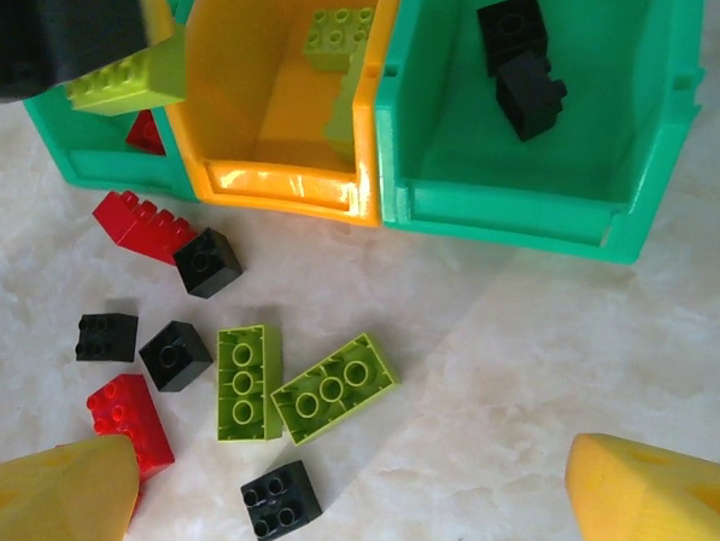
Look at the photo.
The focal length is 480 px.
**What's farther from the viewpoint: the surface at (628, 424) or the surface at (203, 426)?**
the surface at (203, 426)

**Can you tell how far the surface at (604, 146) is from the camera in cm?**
25.3 cm

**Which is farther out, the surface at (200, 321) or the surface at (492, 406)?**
the surface at (200, 321)

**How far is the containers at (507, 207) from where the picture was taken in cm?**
22.1 cm

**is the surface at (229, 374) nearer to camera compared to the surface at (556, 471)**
no

